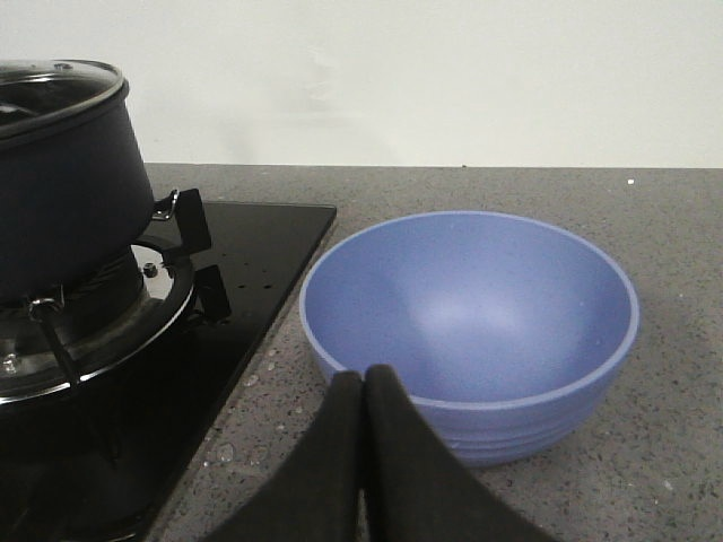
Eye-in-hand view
Between the spot at pixel column 425, row 172 and the spot at pixel column 78, row 190, the one lying at greater depth is the spot at pixel column 425, row 172.
The spot at pixel column 384, row 335 sits 12.3 in from the camera.
The Euclidean distance from the spot at pixel column 394, row 334 to the spot at pixel column 78, row 190 measures 7.2 in.
From the lens, the spot at pixel column 125, row 202 is about 12.6 in away.
